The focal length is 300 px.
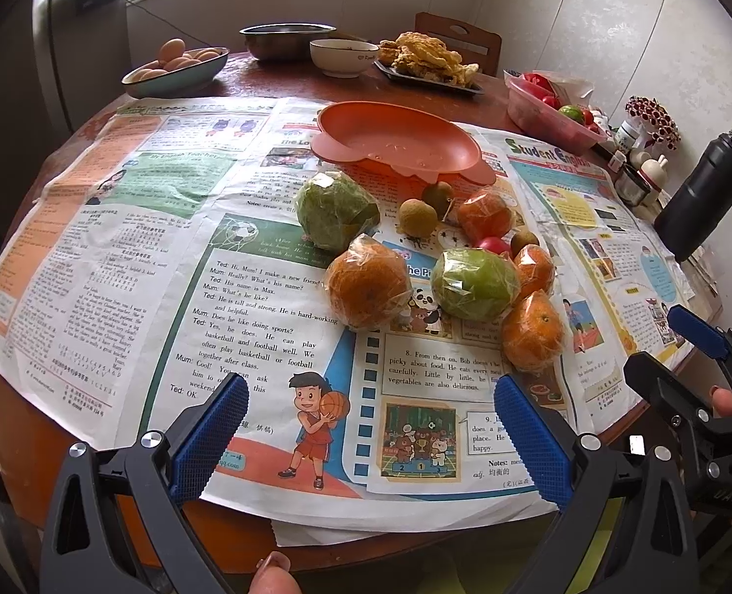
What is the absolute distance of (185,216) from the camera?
190 mm

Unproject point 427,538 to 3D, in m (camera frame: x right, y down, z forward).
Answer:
(0.029, 0.115, 0.109)

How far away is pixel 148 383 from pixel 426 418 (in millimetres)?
148

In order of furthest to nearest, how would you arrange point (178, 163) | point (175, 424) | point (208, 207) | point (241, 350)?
point (178, 163) > point (208, 207) > point (241, 350) > point (175, 424)

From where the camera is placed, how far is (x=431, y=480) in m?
0.12

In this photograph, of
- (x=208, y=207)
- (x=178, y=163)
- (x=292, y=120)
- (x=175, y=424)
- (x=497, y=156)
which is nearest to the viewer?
(x=175, y=424)

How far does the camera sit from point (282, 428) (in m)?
0.13

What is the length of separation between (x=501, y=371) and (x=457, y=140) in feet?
0.78

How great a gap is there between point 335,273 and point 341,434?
77mm

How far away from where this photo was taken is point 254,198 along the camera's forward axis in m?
0.21

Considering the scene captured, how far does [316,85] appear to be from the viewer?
370mm

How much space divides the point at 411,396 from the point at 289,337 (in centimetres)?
7.0

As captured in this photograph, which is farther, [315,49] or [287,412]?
[315,49]

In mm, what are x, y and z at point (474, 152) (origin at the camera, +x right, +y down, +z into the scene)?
(106, -141, 260)

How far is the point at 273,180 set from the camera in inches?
8.69

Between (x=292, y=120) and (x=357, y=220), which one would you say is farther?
(x=292, y=120)

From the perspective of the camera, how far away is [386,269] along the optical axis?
0.14m

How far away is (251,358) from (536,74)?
0.70m

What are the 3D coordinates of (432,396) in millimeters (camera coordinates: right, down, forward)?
(35, 52, 150)

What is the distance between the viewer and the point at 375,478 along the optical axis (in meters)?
0.12

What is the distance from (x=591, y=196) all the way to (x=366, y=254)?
39.7cm

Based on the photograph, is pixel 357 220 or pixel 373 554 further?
pixel 357 220

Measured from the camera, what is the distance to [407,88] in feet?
1.35
